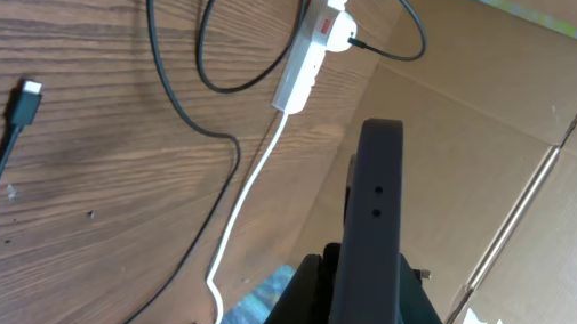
Estimate the physical length of the connector @ column 25, row 99 from the picture. -> approximately 2.8 cm
what is distance of the connector @ column 25, row 99 to the camera -> approximately 21.6 cm
